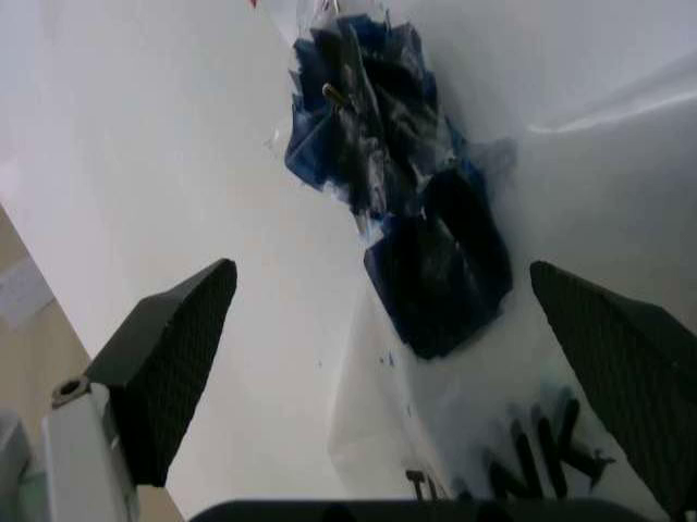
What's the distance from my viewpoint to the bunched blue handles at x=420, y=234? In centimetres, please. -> about 13.4 cm
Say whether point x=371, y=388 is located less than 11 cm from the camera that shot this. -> no
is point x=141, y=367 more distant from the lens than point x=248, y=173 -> no
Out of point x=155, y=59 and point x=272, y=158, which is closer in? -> point x=272, y=158
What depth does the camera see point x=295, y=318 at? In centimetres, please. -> about 24.0 cm
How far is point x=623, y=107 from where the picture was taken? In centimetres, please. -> about 10.2 cm
